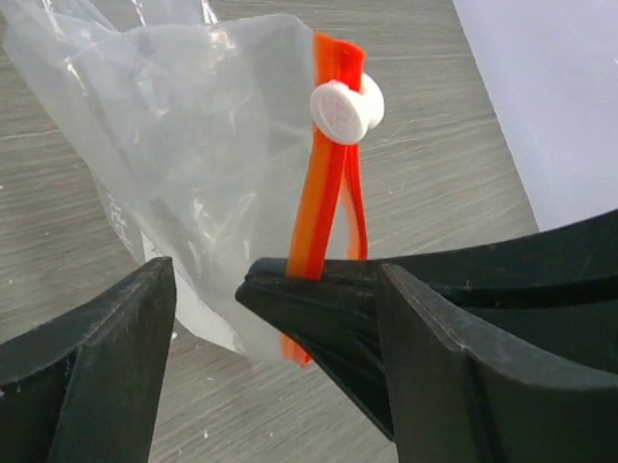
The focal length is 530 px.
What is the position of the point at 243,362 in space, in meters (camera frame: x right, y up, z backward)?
(-0.044, -0.087, -0.353)

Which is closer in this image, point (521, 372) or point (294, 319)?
point (521, 372)

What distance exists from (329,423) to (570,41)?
1.780 feet

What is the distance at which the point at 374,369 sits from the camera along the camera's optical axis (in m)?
0.173

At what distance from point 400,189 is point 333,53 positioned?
0.401m

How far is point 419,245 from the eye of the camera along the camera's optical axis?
1.666 ft

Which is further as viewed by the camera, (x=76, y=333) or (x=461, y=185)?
(x=461, y=185)

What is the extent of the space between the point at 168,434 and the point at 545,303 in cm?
24.1

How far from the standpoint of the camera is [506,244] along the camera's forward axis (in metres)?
0.155

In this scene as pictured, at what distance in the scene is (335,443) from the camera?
386 millimetres

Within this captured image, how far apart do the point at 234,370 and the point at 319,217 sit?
22.5 centimetres

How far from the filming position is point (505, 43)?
69.5cm

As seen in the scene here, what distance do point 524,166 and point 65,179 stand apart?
56.8 centimetres

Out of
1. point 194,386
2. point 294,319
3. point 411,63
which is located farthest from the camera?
point 411,63

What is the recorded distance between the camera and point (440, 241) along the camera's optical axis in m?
0.530

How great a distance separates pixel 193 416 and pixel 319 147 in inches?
9.49

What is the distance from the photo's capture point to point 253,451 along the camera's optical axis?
0.342 meters

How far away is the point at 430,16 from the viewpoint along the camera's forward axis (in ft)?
2.071

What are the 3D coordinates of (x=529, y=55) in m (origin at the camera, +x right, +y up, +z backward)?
(0.282, 0.225, -0.678)

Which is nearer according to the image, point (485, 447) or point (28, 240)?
point (485, 447)

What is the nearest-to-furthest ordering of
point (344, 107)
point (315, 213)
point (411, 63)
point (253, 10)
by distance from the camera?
point (344, 107) → point (315, 213) → point (253, 10) → point (411, 63)

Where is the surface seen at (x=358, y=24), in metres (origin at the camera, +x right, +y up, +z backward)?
(0.051, 0.211, -0.533)

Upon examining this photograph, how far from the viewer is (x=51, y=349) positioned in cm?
8.2
